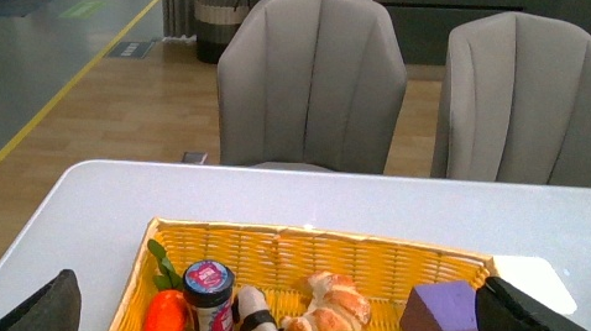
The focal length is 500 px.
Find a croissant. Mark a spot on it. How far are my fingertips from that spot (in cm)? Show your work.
Where the fingertips would meet: pixel (271, 291), depth ≈ 10.2 cm
Croissant: pixel (336, 309), depth ≈ 48.5 cm
Forward = object depth - fingertip depth = 48.5 - 10.2 = 38.3 cm
Right of the fingertips ≈ 9.8 cm
Down from the fingertips ≈ 9.9 cm
Straight-line distance = √(forward² + right² + down²) = √(38.3² + 9.8² + 9.9²) = 40.8 cm
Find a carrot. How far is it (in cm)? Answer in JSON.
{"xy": [167, 315], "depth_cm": 48.0}
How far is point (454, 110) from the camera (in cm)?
96.8
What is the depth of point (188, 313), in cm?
48.4
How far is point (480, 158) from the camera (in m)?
1.018
